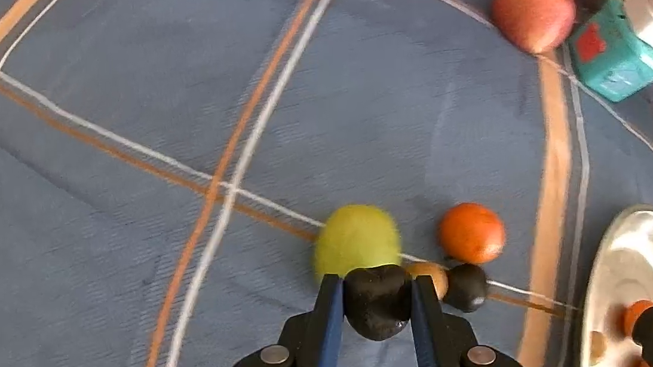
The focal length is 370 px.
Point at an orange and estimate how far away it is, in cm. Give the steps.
Location: (471, 230)
Opposite edges: (462, 261), (481, 205)
Size in the image = √((481 − 462)² + (261 − 205)²) = 59 px
True size ≈ 3.2 cm
Depth = focal length × true size / size in the image = 370 × 3.2 / 59 = 20.1 cm
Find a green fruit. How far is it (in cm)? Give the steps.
Location: (358, 238)
Opposite edges: (315, 248), (397, 228)
Size in the image = √((397 − 315)² + (248 − 228)²) = 84 px
True size ≈ 3.9 cm
Depth = focal length × true size / size in the image = 370 × 3.9 / 84 = 17.2 cm
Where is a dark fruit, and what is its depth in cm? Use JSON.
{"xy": [467, 291], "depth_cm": 18.5}
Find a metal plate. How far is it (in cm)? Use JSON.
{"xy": [643, 259], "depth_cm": 27.6}
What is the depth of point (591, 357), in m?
0.205
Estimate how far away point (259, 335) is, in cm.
16.1
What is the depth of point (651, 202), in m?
0.308
